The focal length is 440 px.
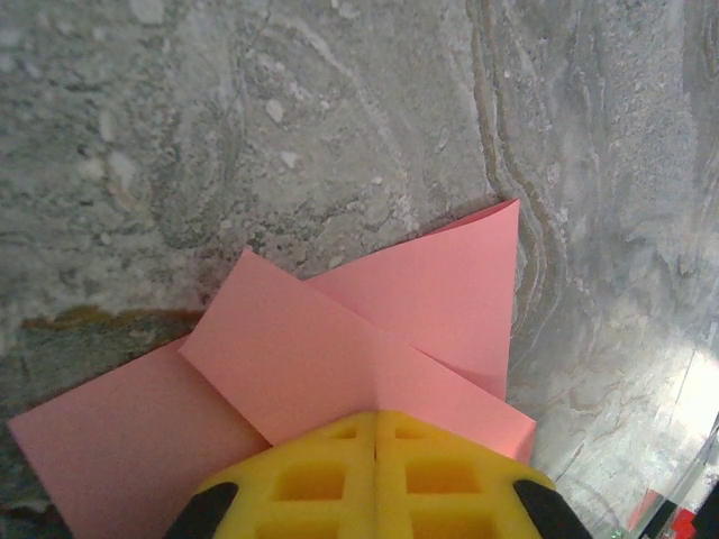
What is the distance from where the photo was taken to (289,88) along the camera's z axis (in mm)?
60

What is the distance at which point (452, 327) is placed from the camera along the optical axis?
102mm

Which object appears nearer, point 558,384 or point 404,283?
point 404,283

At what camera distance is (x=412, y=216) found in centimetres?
8.4

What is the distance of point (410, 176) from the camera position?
0.080m

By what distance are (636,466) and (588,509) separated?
8.2 cm

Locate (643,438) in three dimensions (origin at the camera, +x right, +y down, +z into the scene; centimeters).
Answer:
(18.4, 11.1, 28.8)

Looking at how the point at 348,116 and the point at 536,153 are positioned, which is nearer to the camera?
the point at 348,116

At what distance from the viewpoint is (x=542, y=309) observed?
0.432 ft

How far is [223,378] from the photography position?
6.6 cm

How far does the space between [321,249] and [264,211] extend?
0.012 metres

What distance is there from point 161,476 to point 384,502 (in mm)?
33

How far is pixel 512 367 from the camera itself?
13.0 cm

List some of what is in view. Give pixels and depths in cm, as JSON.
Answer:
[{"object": "paper", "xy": [337, 348], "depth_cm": 8.0}]

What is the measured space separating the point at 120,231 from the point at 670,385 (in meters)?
0.350

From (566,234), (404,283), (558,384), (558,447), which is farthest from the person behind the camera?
(558,447)

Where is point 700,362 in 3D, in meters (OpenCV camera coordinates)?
(0.268, 0.074, 0.349)

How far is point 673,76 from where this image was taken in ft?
0.482
